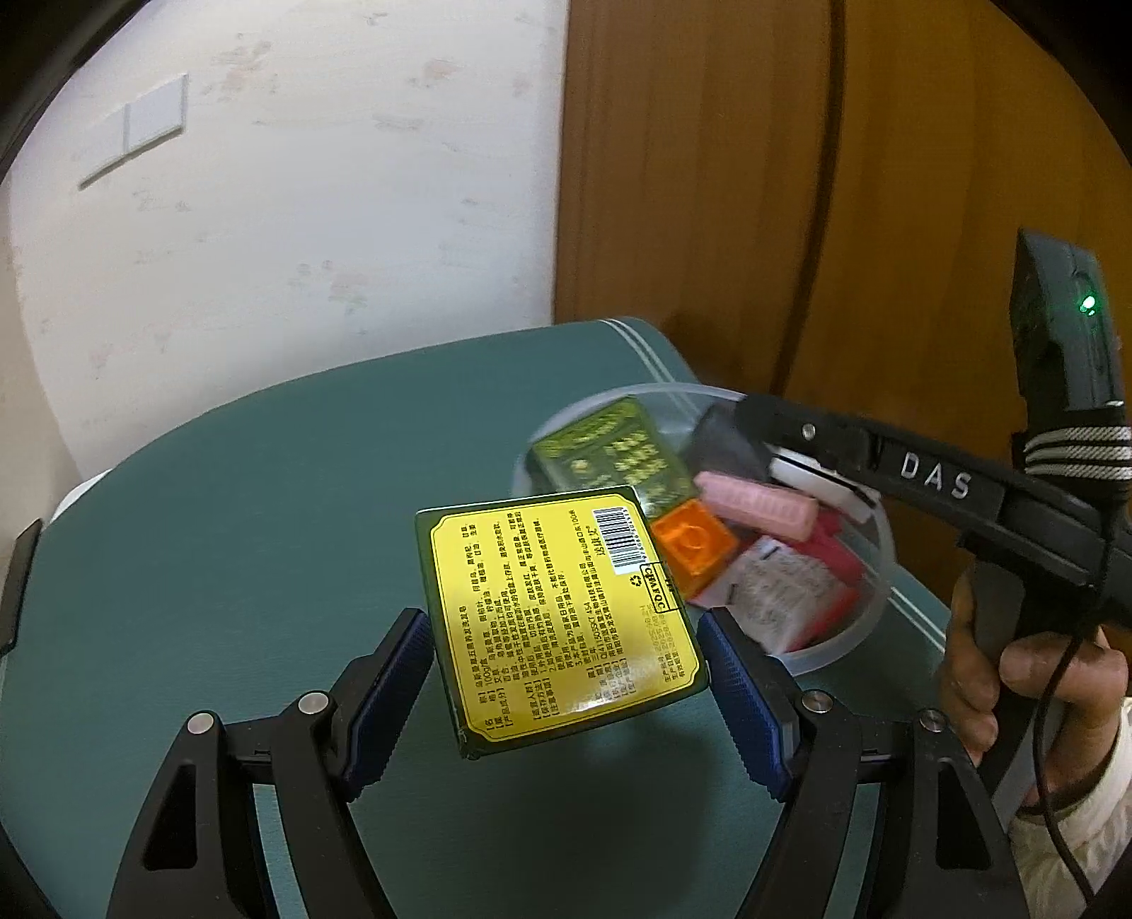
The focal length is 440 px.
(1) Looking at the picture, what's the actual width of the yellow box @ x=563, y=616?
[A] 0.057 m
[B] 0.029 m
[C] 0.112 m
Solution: [A] 0.057 m
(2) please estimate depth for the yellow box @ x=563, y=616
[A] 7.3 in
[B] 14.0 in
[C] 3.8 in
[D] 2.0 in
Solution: [C] 3.8 in
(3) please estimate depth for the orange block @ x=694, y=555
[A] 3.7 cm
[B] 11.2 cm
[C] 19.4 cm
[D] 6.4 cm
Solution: [C] 19.4 cm
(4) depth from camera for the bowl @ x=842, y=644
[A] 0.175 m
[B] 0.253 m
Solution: [A] 0.175 m
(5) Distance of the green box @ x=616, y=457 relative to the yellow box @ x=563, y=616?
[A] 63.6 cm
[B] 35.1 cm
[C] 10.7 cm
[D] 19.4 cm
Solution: [C] 10.7 cm
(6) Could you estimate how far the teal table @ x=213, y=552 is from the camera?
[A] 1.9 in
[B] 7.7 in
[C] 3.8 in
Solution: [B] 7.7 in
